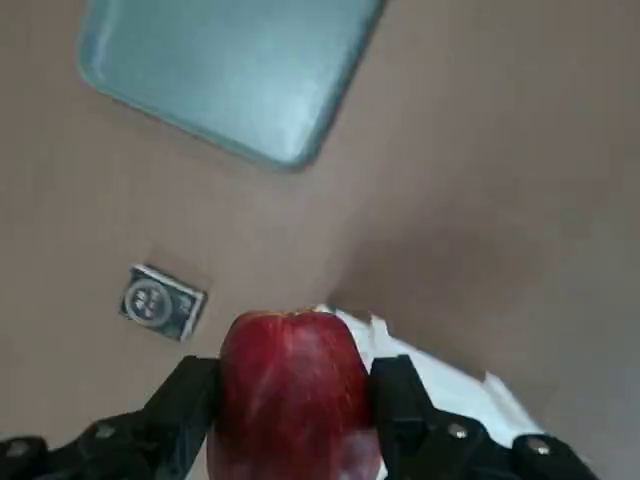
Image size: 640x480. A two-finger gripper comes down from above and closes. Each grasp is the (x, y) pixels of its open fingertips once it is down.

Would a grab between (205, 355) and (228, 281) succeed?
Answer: No

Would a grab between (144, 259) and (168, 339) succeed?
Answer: Yes

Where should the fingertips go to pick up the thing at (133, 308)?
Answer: [[151, 332], [178, 269]]

